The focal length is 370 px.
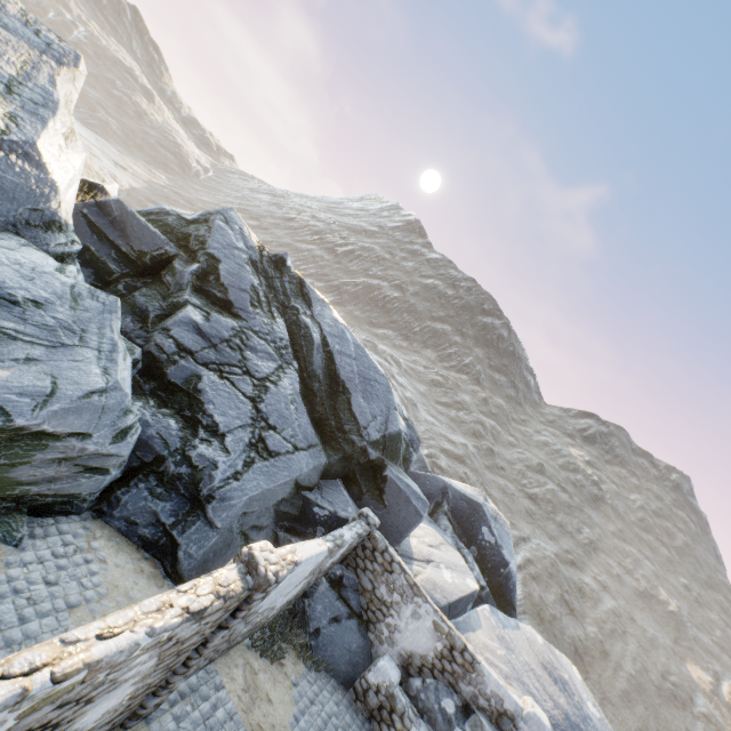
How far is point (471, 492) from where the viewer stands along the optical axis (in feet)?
66.2

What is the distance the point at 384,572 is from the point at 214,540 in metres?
5.12

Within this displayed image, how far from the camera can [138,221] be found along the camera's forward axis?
12531 mm

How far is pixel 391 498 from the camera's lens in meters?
13.6

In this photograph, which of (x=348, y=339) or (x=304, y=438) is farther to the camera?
(x=348, y=339)

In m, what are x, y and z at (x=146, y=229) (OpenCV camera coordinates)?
(-7.52, -4.69, 12.56)

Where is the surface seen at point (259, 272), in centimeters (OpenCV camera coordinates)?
(-424, -374, 1467)

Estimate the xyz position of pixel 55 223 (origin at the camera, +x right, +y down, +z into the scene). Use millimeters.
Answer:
(-7769, -3562, 9156)

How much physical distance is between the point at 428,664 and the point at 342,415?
311 inches

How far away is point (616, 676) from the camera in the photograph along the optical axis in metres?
31.9

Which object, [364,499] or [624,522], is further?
[624,522]

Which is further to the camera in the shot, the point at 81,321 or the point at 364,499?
the point at 364,499

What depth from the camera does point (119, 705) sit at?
4.85 m

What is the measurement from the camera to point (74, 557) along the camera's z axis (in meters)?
7.07

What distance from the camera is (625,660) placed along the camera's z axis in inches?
1353

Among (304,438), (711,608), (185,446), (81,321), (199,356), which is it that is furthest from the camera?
(711,608)

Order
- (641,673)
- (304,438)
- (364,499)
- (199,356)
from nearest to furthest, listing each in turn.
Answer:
(199,356), (304,438), (364,499), (641,673)

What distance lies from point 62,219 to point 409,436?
598 inches

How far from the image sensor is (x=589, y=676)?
2991cm

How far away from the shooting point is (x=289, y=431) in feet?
36.3

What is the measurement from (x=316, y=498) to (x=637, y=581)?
6312cm

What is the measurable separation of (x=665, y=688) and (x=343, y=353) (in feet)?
158

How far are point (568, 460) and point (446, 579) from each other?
233 ft
